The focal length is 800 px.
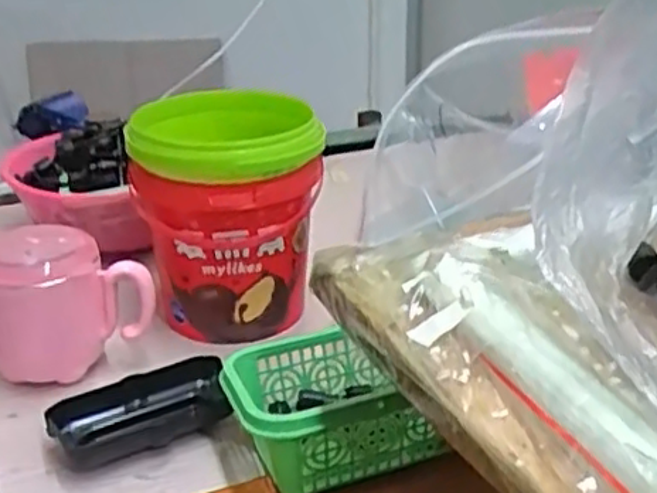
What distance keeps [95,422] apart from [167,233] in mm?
130

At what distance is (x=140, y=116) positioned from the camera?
579 mm

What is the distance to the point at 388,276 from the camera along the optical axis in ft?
1.19

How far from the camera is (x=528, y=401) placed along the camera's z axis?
0.27m

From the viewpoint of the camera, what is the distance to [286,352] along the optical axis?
480 mm

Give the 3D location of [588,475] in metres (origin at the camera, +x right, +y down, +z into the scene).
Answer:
(0.077, 0.068, 0.239)

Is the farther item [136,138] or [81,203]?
[81,203]

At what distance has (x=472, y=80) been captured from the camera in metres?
0.61

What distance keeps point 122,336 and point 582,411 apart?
0.36 m

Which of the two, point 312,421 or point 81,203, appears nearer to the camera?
point 312,421

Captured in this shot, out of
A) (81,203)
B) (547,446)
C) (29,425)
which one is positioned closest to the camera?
(547,446)

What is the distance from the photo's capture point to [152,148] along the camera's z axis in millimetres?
514

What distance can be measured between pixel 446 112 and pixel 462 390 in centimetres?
35.6

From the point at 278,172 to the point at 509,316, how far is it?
0.24 meters

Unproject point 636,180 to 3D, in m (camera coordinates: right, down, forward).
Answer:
(0.128, -0.027, 0.333)

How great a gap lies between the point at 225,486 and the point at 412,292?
17.8 cm

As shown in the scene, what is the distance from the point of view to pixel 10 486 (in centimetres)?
45.0

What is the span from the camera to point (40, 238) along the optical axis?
1.678 feet

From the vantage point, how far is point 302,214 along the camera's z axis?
0.55 meters

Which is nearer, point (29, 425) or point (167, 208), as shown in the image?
point (29, 425)

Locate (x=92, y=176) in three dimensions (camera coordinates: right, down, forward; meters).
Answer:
(-0.202, -0.060, 0.687)

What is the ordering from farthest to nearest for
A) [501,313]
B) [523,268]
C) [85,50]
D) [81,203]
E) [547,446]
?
[85,50]
[81,203]
[523,268]
[501,313]
[547,446]

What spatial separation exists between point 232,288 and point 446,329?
0.26 metres
